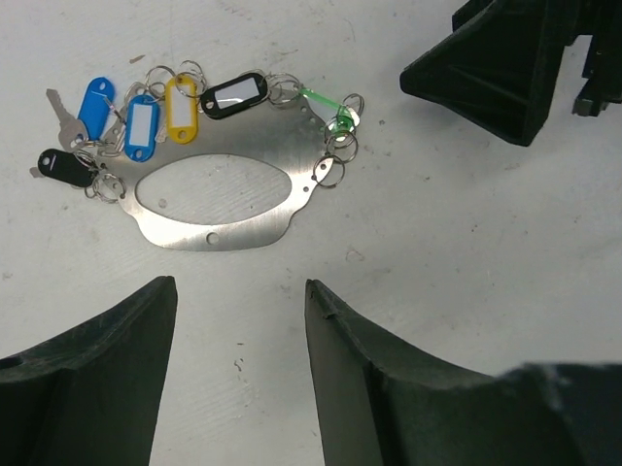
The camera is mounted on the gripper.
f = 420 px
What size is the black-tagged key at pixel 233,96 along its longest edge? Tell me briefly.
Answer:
About 4.9 centimeters, I think.
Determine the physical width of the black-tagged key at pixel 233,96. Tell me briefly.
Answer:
Just about 2.4 centimeters.
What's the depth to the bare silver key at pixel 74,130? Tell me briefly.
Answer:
Around 31.8 centimeters.
